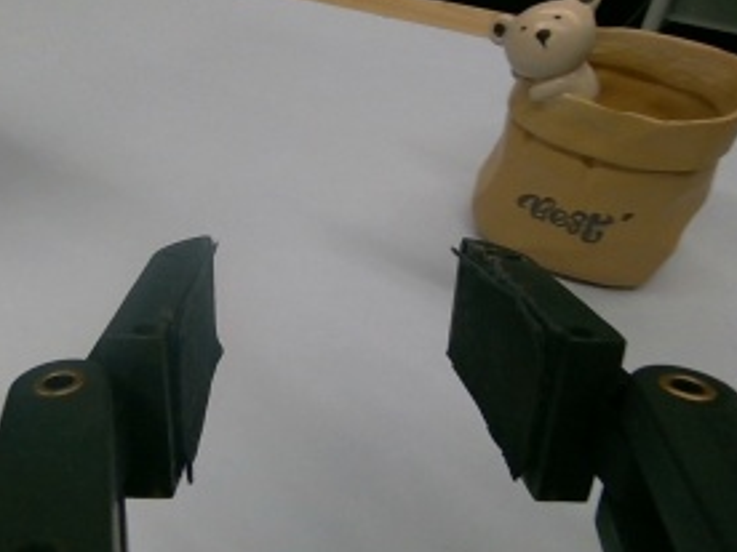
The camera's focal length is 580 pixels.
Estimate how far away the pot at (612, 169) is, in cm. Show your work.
Actual span ≈ 7.6 cm
Edges: (511, 96), (706, 196)
Span in the image = √((706 - 511)² + (196 - 96)²) = 219 px
Depth = focal length × actual span / span in the image = 580 × 7.6 / 219 = 20.1 cm
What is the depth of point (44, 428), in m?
0.060
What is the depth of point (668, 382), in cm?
6.7
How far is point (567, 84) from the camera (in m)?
0.193
